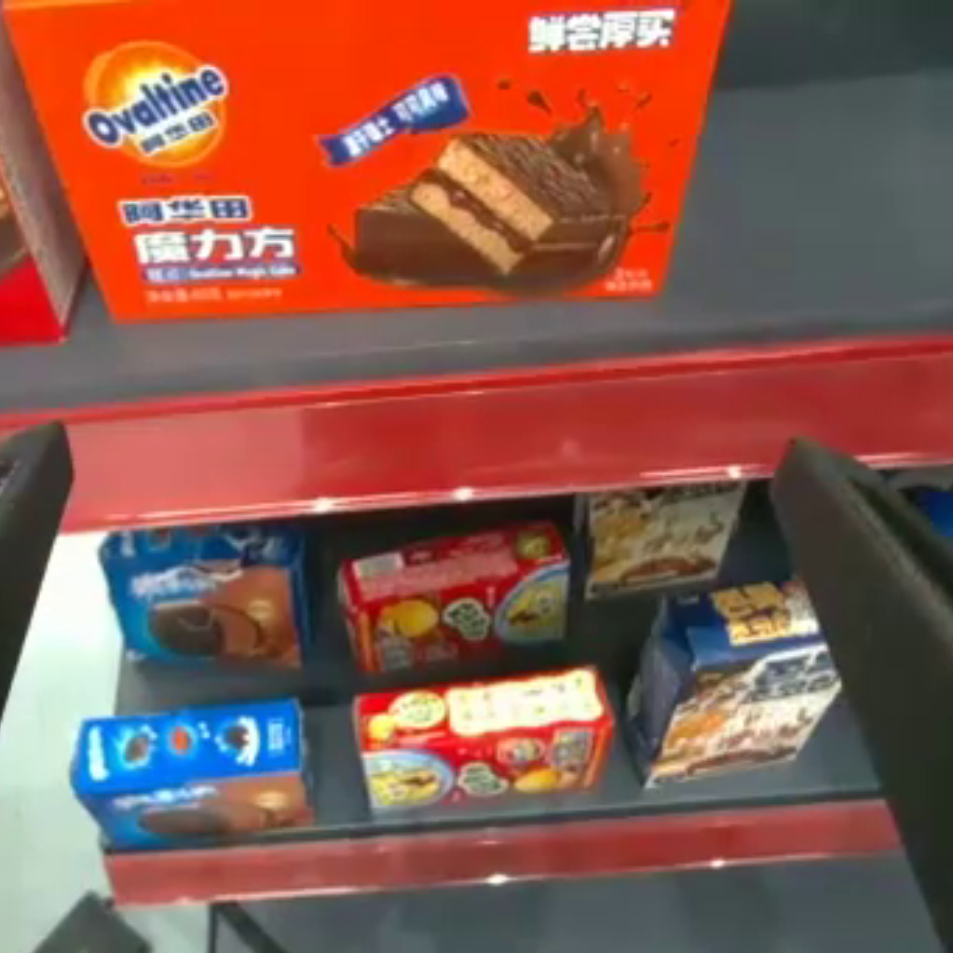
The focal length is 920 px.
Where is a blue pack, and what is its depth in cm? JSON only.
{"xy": [191, 772], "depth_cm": 46.9}
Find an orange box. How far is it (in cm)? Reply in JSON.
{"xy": [333, 155], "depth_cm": 22.1}
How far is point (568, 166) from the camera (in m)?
0.220
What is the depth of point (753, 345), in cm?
23.4
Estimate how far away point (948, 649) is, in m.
0.093
